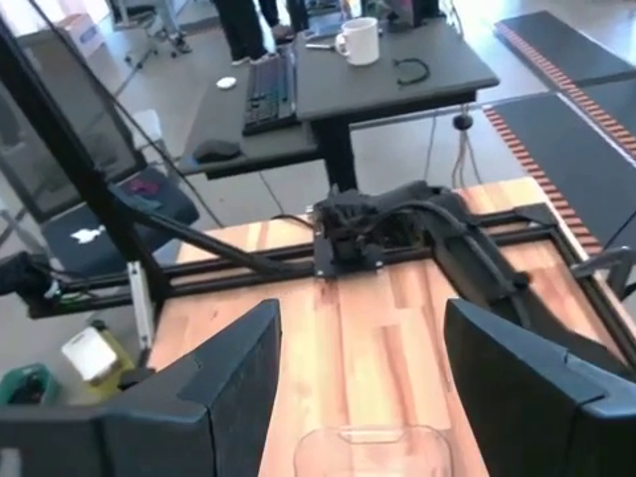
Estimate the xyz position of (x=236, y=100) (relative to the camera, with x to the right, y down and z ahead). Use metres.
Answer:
(-0.243, -0.413, 1.300)

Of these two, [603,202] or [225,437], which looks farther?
[603,202]

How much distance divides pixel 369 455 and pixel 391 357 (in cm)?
14.8

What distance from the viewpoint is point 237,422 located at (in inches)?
2.74

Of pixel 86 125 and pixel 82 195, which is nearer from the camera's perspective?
pixel 82 195

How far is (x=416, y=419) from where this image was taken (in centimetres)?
57.9

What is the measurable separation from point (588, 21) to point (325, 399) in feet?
14.221

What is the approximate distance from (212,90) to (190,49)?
3854 mm

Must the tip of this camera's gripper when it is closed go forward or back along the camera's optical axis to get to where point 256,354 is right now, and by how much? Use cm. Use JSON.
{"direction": "back", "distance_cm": 3.0}

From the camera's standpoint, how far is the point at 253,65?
1.436 meters

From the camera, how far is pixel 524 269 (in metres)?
0.729

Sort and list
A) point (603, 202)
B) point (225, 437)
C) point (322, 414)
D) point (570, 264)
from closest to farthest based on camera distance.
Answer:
point (225, 437)
point (322, 414)
point (570, 264)
point (603, 202)

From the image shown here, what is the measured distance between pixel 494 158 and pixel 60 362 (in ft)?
7.945

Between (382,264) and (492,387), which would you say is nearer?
(492,387)

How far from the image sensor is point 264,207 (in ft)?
7.992

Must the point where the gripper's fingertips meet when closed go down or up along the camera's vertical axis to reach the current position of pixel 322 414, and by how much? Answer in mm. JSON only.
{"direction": "down", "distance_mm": 230}

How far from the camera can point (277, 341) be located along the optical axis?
97mm

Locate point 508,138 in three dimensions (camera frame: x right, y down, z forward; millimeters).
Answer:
(1144, -601, 2576)

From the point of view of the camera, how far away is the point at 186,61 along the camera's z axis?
4477 millimetres

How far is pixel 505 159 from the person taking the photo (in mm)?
2422

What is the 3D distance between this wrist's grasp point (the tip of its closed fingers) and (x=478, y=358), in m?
0.030

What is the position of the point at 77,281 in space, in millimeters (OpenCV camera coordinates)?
(-492, 88, 892)

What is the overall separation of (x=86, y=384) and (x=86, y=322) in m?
0.304

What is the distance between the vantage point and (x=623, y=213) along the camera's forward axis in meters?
1.949

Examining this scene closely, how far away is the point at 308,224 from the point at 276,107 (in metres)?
0.408

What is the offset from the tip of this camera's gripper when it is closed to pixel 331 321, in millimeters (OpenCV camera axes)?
(11, 120, 619)

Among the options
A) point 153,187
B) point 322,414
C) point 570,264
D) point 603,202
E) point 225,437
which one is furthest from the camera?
point 603,202
